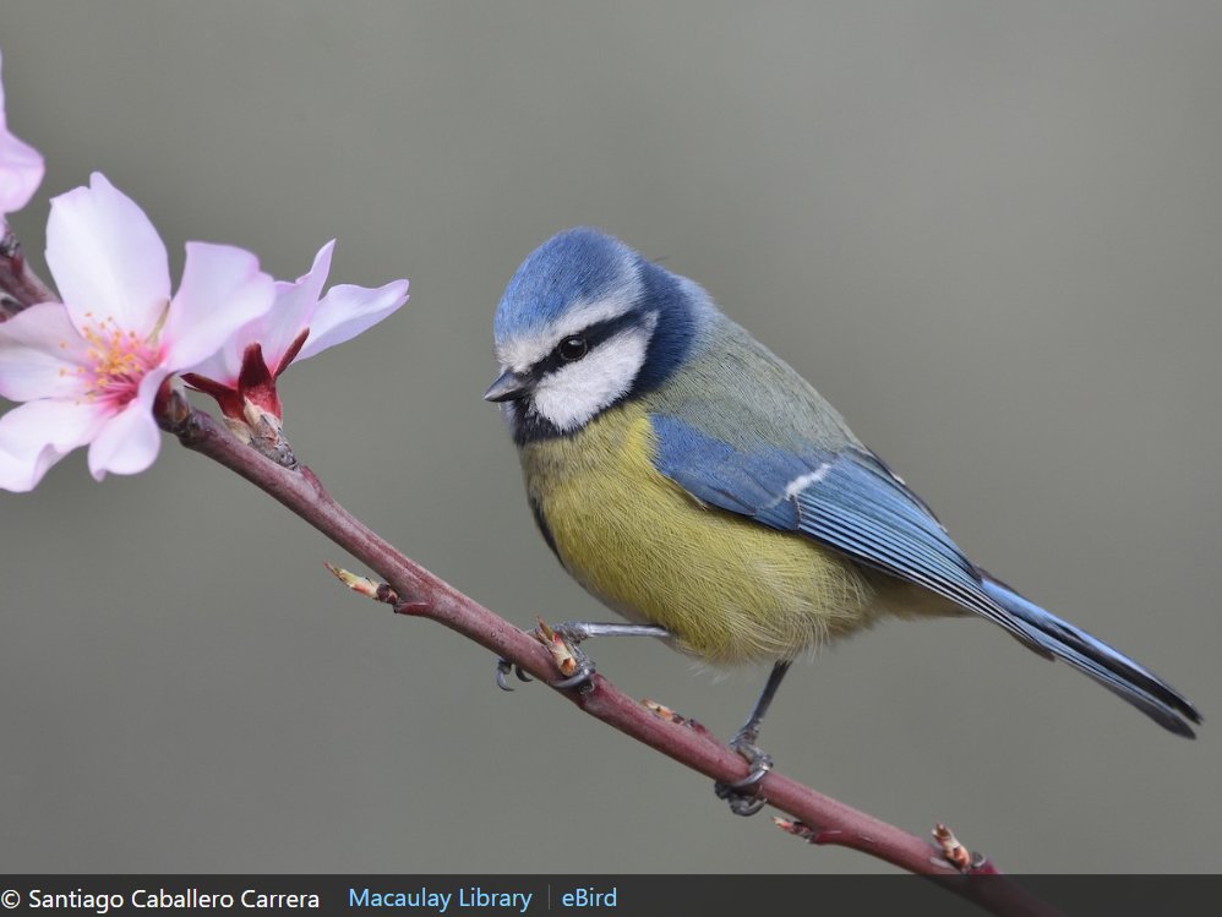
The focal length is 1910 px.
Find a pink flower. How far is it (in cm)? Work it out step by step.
Position in the image: (288, 342)
Edge pixels: (217, 398), (405, 280)
Size in the image = sqrt((405 - 217)^2 + (398 - 280)^2) = 222 px
Physical size ≈ 3.0 cm
Distance = focal length * physical size / size in the image = 1910 * 3.0 / 222 = 25.8 cm
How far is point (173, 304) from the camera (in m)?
0.243
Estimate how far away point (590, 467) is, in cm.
37.6
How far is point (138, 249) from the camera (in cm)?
24.4
